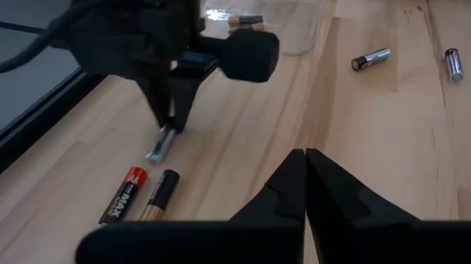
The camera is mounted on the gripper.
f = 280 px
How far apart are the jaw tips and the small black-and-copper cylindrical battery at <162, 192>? The gap is 0.153 metres.
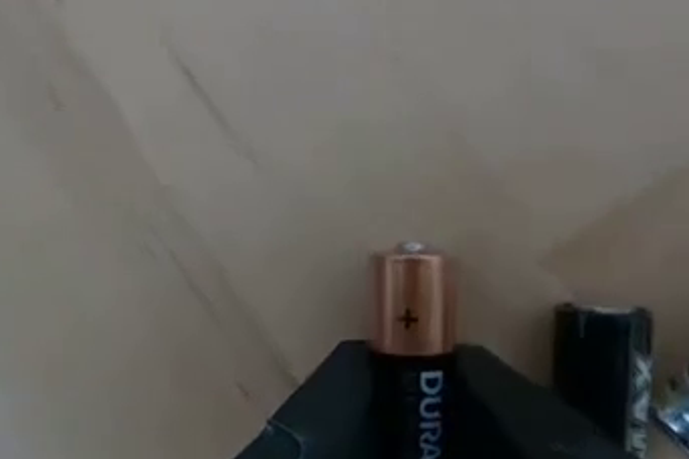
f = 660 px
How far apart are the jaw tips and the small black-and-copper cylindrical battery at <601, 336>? The gap is 0.031 metres.
